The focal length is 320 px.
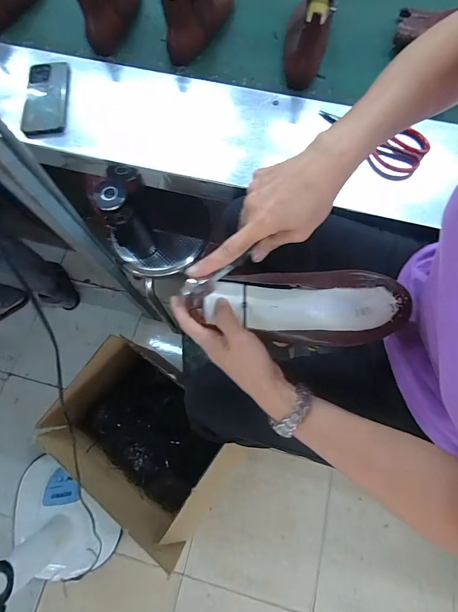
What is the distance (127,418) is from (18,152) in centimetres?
76.8

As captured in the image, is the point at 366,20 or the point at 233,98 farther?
the point at 366,20

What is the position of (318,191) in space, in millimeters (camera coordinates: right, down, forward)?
(78, -102, 270)

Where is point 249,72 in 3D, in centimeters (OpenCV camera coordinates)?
(4.5, -50.8, 64.0)

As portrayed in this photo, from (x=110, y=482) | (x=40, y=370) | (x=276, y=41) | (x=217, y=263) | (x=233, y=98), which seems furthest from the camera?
(x=40, y=370)

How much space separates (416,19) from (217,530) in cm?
146.4

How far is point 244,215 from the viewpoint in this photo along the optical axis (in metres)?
0.31

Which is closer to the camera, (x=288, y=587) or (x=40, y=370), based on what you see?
(x=288, y=587)

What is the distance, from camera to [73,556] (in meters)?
1.08

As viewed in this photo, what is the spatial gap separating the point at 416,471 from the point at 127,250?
0.71 meters

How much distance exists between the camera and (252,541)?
1.13 m

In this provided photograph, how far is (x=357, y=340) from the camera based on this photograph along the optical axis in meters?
0.36

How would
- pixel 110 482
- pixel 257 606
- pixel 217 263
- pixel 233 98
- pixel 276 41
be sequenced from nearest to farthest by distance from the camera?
pixel 217 263
pixel 233 98
pixel 276 41
pixel 110 482
pixel 257 606

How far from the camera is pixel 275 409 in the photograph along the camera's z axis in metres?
0.34

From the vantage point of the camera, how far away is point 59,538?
99.9 centimetres

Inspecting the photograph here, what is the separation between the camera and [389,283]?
1.245ft

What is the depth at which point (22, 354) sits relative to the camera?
123.3 cm

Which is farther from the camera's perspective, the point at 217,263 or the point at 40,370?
the point at 40,370

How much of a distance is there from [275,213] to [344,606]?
4.241 ft

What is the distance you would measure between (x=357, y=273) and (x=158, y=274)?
54.3 centimetres

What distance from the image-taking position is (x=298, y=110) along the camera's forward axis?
1.894 ft

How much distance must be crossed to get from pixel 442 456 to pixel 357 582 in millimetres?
1066

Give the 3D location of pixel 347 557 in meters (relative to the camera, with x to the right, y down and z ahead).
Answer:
(0.379, 0.783, 1.129)
